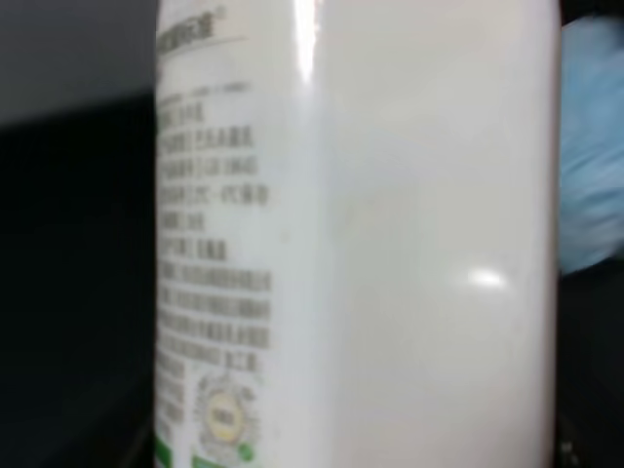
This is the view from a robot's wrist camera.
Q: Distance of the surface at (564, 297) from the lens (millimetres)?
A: About 370 mm from the camera.
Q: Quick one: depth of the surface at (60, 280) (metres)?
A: 0.355 m.
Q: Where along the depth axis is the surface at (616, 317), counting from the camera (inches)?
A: Roughly 14.4 in from the viewpoint.
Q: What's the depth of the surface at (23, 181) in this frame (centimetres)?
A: About 37.8 cm.
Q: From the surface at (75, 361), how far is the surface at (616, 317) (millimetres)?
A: 321 mm or so.
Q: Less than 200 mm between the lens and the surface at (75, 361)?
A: no
